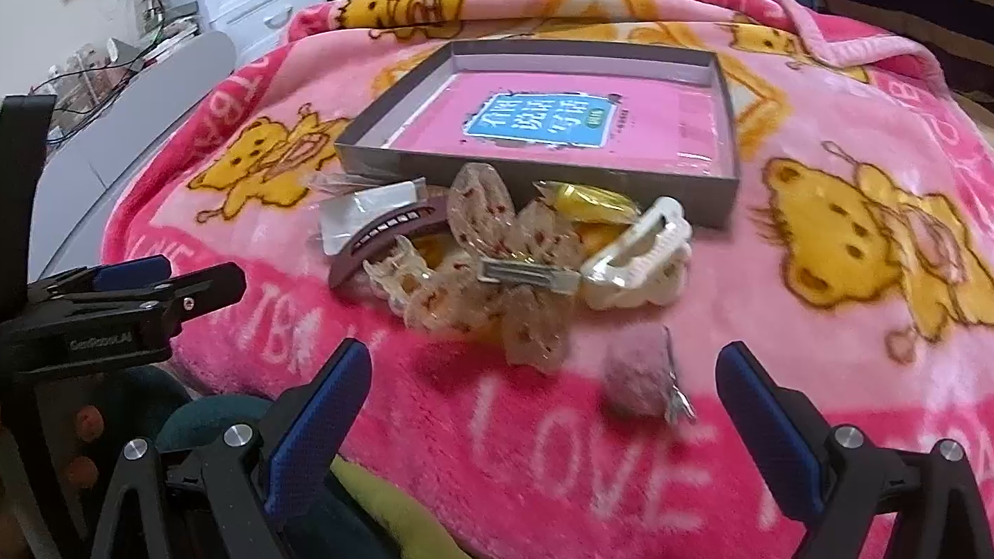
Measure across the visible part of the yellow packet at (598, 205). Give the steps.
Physical size ≈ 5.2 cm
Edges: (543, 199), (639, 210)
Apparent size = √((639 - 543)² + (210 - 199)²) = 97 px
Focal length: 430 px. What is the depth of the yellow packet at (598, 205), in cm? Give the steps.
Depth = focal length × physical size / apparent size = 430 × 5.2 / 97 = 23.1 cm
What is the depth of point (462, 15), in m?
0.557
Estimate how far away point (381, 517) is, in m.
0.153
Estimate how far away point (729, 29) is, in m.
0.495
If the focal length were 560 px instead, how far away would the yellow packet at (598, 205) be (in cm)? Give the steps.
Depth = focal length × physical size / apparent size = 560 × 5.2 / 97 = 30.0 cm
